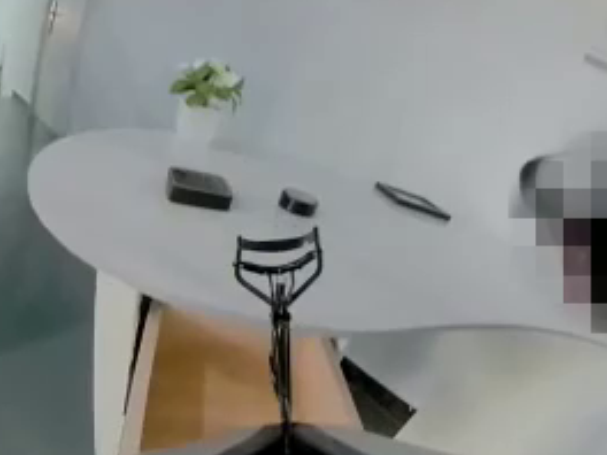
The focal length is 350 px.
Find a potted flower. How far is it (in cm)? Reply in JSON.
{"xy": [208, 86], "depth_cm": 50.3}
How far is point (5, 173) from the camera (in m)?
1.90
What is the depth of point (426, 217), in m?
0.70
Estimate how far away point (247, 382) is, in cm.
44.8
